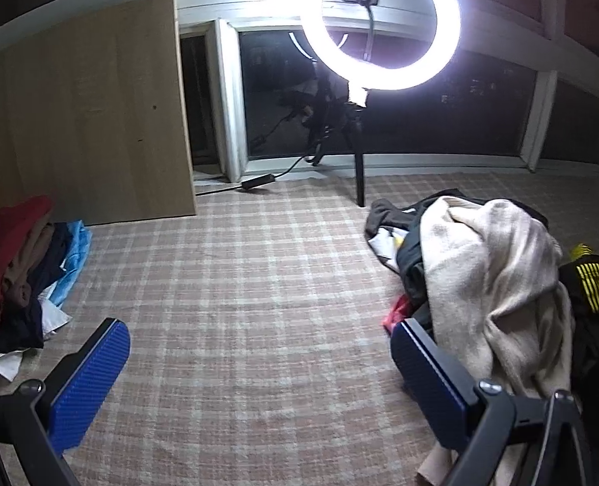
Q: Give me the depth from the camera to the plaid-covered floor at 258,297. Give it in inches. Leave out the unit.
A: 16.1
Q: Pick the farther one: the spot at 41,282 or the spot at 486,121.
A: spot at 486,121
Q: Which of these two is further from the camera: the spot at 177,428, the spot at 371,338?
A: spot at 371,338
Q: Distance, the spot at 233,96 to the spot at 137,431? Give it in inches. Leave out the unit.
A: 22.4
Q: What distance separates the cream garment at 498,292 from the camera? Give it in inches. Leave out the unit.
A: 11.6
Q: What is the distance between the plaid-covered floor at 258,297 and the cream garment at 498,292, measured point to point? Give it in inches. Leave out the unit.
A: 11.7
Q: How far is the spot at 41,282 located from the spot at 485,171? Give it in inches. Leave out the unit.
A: 39.4
